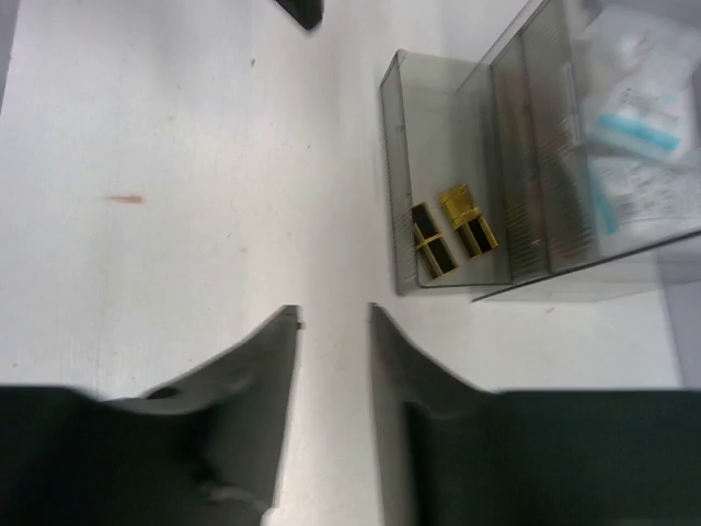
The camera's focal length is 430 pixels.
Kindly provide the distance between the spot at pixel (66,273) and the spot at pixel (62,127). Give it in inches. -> 5.1
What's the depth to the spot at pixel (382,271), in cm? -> 42.1
